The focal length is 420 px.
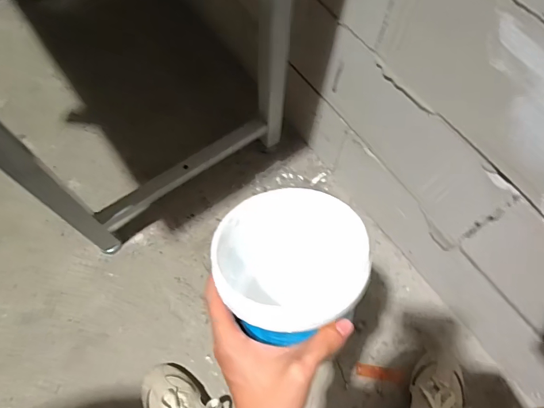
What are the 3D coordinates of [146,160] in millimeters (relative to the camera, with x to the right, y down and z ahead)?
(-314, -111, 1051)

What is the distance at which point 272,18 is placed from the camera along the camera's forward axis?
649 mm

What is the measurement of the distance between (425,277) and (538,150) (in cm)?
45.2

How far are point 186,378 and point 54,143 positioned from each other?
2.000ft

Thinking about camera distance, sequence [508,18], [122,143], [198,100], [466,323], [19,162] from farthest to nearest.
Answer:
[198,100], [122,143], [466,323], [19,162], [508,18]

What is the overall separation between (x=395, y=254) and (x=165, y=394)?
0.554m

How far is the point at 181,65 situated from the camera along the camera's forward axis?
1.277 m

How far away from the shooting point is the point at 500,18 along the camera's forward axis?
0.451 metres

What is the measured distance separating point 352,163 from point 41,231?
0.689 m

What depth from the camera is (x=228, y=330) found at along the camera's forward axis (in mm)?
336

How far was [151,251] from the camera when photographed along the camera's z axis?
87.8 centimetres

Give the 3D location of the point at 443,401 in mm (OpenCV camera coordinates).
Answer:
(305, 353, 745)

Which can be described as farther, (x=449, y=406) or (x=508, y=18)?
(x=449, y=406)

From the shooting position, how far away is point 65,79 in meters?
1.040

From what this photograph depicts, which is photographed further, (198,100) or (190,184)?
(198,100)

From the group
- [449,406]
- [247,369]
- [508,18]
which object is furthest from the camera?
[449,406]

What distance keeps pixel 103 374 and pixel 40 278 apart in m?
0.231

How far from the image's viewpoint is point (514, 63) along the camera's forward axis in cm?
46.2

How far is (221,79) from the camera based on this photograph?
4.237 feet

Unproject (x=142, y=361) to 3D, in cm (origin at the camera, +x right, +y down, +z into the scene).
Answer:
(-25.7, 31.2, 83.0)

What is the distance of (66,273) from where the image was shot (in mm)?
855

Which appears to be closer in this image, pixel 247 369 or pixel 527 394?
pixel 247 369

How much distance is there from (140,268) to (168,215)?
130mm
